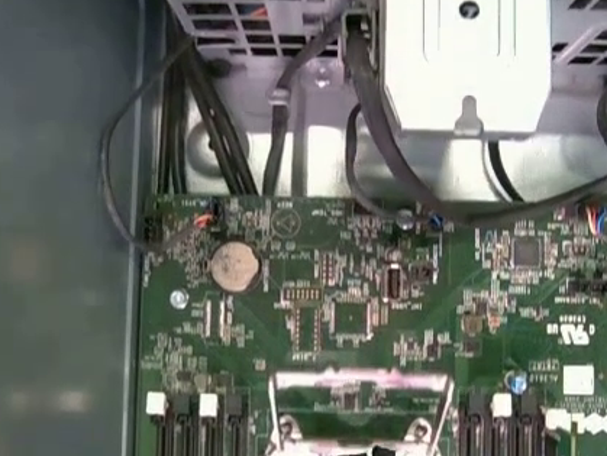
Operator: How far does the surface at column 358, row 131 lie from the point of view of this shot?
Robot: 259mm
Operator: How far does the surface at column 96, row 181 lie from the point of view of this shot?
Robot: 206mm
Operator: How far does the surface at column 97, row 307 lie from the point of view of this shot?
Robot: 210mm
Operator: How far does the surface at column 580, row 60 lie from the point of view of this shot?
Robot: 243mm
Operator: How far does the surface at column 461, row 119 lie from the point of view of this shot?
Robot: 163mm
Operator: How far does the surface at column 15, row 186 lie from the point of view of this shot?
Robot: 154mm
